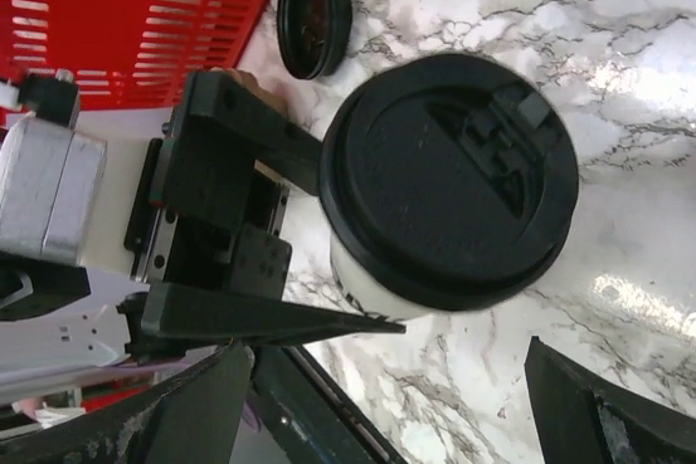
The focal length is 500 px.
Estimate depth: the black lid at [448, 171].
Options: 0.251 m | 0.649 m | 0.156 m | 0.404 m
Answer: 0.156 m
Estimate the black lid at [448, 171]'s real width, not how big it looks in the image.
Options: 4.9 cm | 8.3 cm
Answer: 8.3 cm
